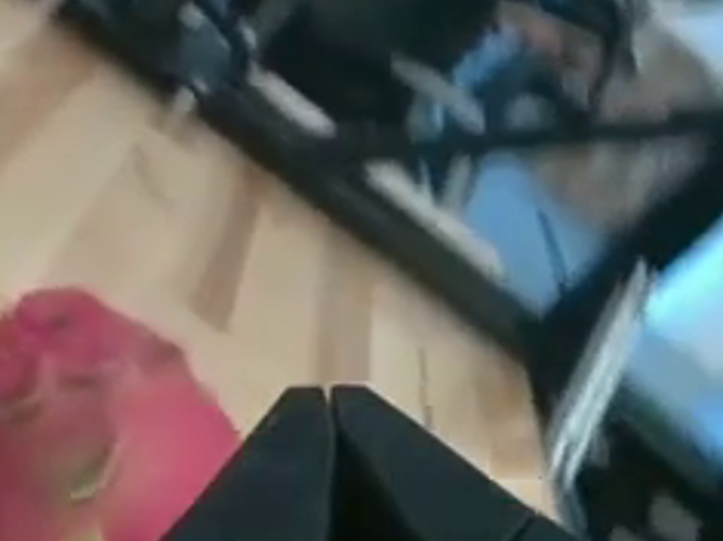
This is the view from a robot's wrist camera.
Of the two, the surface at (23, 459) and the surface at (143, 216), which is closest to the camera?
surface at (23, 459)
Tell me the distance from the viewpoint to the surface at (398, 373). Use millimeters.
585
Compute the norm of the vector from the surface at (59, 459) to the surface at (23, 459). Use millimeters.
9
